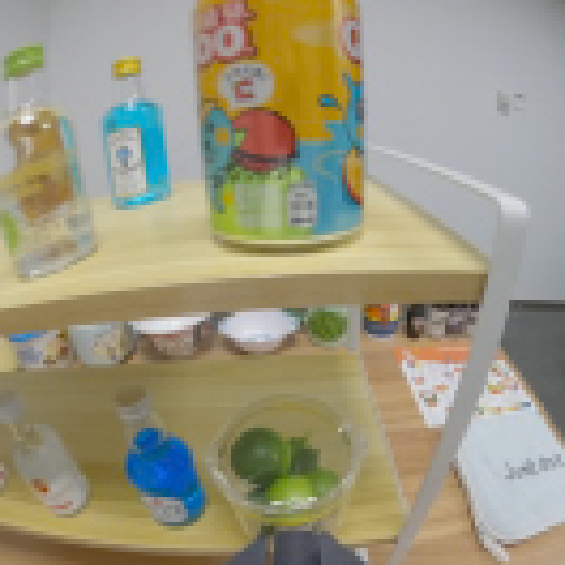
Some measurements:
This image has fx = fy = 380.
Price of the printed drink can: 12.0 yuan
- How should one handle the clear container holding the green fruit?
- Keep it upright and grip gently.
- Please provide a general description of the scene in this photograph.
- A light wooden shelf unit with a white curved frame holds a colourful printed can and several small bottles on its upper level. The level below holds more bottles and a clear container of green fruit, while bowls and other items are visible in the background. A plain pale wall stands behind the shelf.
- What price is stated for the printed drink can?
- The stated price of the printed drink can is 12.0 yuan.
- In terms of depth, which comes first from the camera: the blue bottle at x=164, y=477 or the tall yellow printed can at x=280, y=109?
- The tall yellow printed can
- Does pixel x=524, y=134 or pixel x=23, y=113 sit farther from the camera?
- Pixel x=524, y=134
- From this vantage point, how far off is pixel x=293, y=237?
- Approximately 4.4 inches
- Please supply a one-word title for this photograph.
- Shelves
